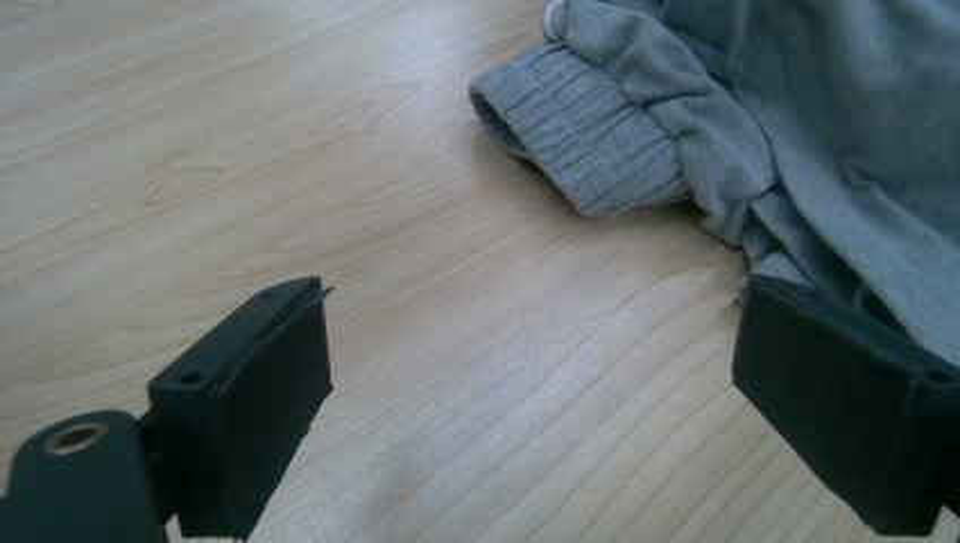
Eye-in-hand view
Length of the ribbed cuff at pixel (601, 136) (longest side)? 0.078 metres, roughly.
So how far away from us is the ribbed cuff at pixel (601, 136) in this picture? About 0.190 metres from the camera.
